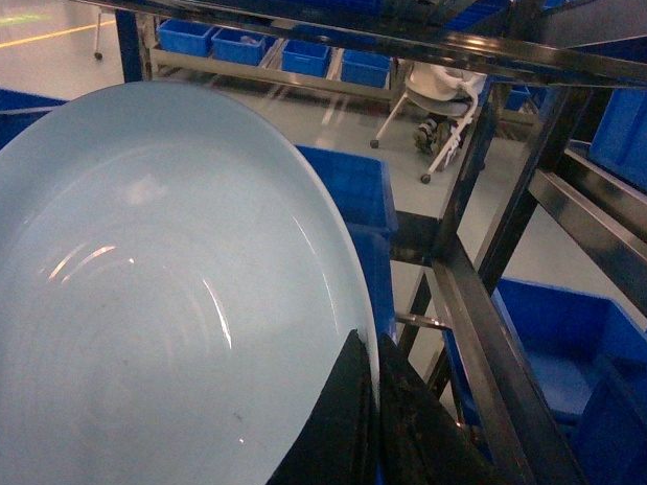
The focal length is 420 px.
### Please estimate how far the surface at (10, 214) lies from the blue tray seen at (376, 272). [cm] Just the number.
30.5

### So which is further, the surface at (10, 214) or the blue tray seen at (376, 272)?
blue tray seen at (376, 272)

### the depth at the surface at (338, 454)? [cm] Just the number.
6.4

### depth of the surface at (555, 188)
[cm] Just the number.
66.4

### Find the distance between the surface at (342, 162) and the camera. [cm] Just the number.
88.5

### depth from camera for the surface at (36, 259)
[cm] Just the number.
14.4

